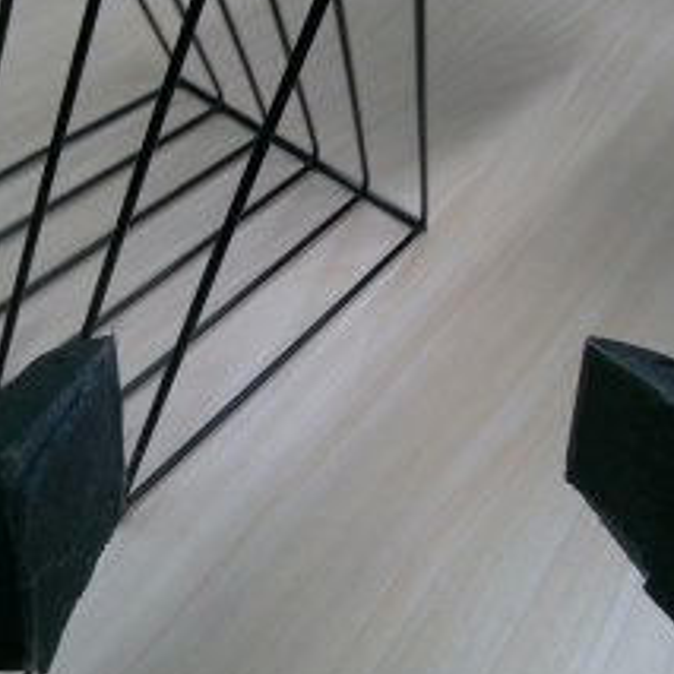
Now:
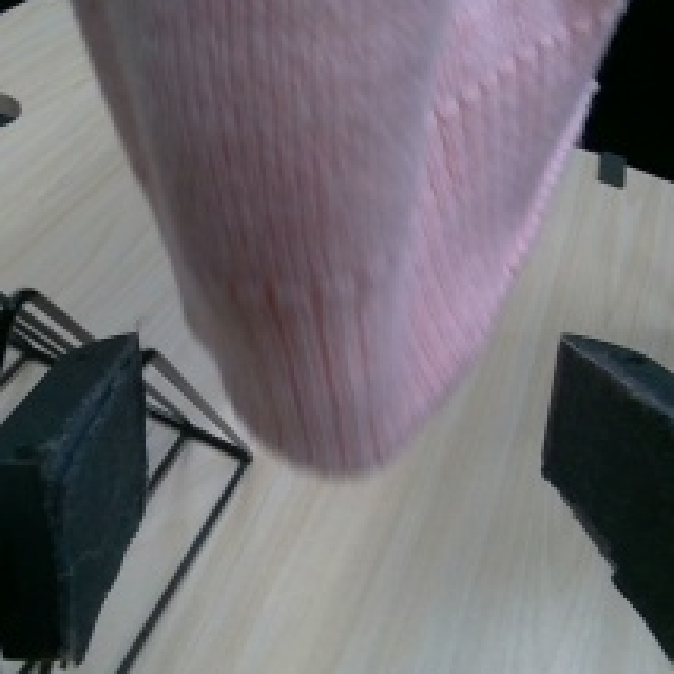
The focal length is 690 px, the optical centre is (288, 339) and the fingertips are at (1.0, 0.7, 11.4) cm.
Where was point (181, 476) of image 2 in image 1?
[350, 231]
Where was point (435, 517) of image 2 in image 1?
[616, 314]
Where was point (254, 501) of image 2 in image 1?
[424, 264]
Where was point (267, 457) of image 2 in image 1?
[443, 228]
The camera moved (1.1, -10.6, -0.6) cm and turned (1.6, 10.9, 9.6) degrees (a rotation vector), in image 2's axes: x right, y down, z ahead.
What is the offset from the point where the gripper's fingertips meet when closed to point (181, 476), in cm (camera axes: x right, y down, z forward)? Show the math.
Same point in image 1: (350, 231)
Lens distortion: small
Corrected for the turn = (350, 231) rotated by (-1.6, -10.9, -9.6) degrees = (202, 252)
Shift in y = 252 − 476 = -224 px
Pixels from centre = 252 − 339 = -87 px
Depth = (focal length × move down − pixels from centre × move ahead) / shift = (690 × (-10.6) − (-87) × (-0.6)) / (-224) = (-7314 − 52.2) / (-224) = -7366.2 / (-224) = 32.9 cm
Right of the camera = (x − centre x) × depth / focal length = (181 − 288) × 32.9 / 690 = -5.1 cm
Down from the camera = (y − centre y) × depth / focal length = (476 − 339) × 32.9 / 690 = 6.5 cm
From the fingertips = (right, down, depth) − fingertips = (-5.1, 6.5, 32.9) − (1.0, 0.7, 11.4) = (-6.1, 5.8, 21.5) cm
If I closed now, would that point be between the fingertips? no
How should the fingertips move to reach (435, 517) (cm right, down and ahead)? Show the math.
Same point in image 1: (616, 314)
Lens distortion: small
Corrected for the turn = (616, 314) rotated by (-1.6, -10.9, -9.6) degrees = (461, 294)
Shift in y = 294 − 517 = -223 px
Pixels from centre = 294 − 339 = -45 px
Depth = (focal length × move down − pixels from centre × move ahead) / shift = (690 × (-10.6) − (-45) × (-0.6)) / (-223) = (-7314 − 27) / (-223) = -7341 / (-223) = 32.9 cm
Right of the camera = (x − centre x) × depth / focal length = (435 − 288) × 32.9 / 690 = 7.0 cm
Down from the camera = (y − centre y) × depth / focal length = (517 − 339) × 32.9 / 690 = 8.5 cm
From the fingertips = (right, down, depth) − fingertips = (7.0, 8.5, 32.9) − (1.0, 0.7, 11.4) = (6.0, 7.8, 21.5) cm
If I closed now, would that point be between the fingertips? no
